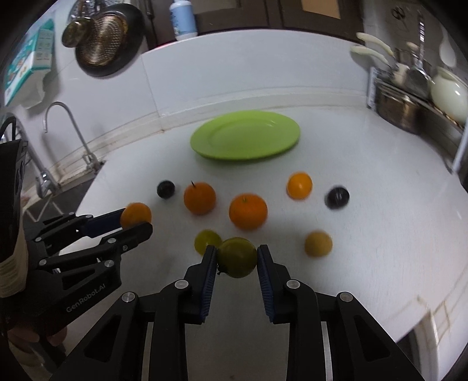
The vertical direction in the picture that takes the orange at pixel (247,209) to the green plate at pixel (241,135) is up.
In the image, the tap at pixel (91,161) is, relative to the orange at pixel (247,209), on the left.
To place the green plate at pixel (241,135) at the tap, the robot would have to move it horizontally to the left in the image.
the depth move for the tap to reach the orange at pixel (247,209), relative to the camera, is closer
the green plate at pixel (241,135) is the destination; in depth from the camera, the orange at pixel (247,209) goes farther
